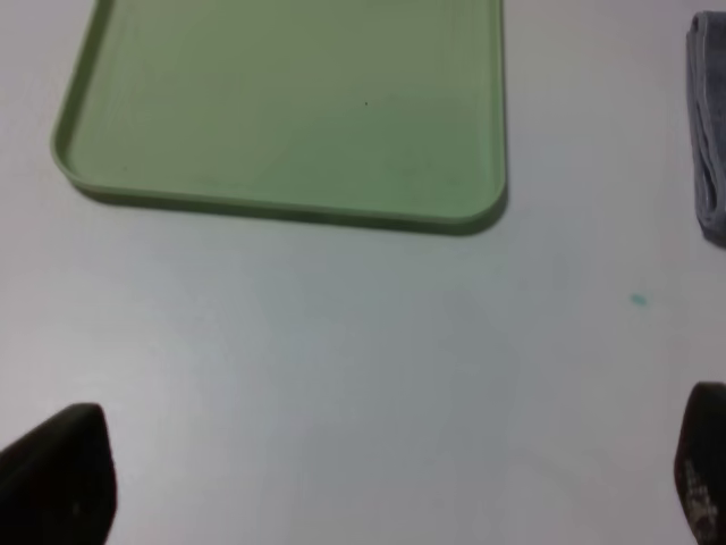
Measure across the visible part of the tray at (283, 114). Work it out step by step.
Actual size ≈ 27.3 cm
Edges: (60, 117), (505, 117)
Apparent size = 505 − 60 = 445 px
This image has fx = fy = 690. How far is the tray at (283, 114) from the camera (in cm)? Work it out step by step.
Distance = focal length × actual size ÷ apparent size = 690 × 27.3 ÷ 445 = 42.3 cm
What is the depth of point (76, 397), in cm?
35.0
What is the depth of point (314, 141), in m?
0.430
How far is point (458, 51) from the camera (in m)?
0.474
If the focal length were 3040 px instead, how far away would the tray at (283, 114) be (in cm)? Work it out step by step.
Distance = focal length × actual size ÷ apparent size = 3040 × 27.3 ÷ 445 = 186.5 cm
